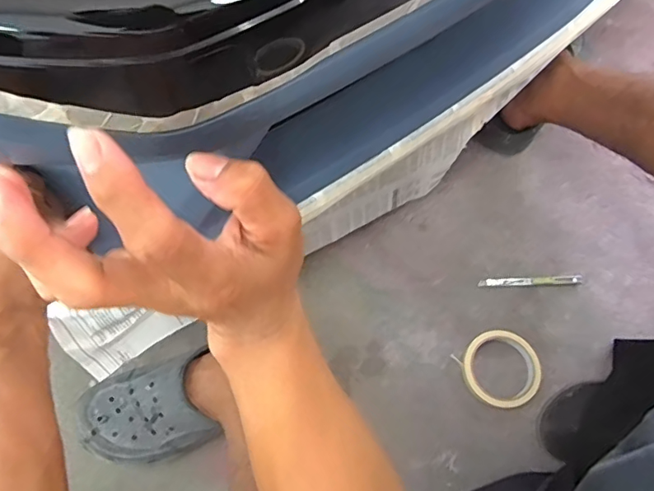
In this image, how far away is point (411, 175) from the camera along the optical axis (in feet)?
2.155

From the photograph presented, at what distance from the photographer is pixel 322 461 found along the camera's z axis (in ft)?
0.939

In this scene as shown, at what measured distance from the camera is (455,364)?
660 millimetres

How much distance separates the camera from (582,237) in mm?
728

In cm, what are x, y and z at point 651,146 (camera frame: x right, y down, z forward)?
(38.3, -11.7, 58.7)

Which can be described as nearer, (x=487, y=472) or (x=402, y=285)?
(x=487, y=472)

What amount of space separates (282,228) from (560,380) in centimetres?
56.5

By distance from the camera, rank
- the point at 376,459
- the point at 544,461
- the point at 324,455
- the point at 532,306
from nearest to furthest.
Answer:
the point at 324,455, the point at 376,459, the point at 544,461, the point at 532,306

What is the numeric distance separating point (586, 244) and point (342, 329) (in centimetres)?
37.9

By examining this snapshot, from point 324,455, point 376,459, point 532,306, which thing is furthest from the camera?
point 532,306

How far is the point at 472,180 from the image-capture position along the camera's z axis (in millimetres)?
763

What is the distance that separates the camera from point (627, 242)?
0.725 m

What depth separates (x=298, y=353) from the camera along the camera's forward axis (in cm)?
28.1

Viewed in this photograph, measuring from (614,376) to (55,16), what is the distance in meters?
0.713

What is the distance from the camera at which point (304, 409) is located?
279 mm

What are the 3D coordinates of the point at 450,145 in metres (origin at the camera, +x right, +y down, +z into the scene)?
(0.161, -0.130, 0.643)

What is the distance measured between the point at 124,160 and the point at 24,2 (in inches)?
5.55

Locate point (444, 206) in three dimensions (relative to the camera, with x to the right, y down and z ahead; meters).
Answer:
(0.178, -0.059, 0.752)

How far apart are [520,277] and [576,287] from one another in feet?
0.258

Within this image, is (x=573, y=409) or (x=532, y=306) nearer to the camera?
(x=573, y=409)

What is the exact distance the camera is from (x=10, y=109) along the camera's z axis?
10.56 inches

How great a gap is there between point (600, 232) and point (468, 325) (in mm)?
251

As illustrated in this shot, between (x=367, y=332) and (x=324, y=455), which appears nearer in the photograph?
(x=324, y=455)
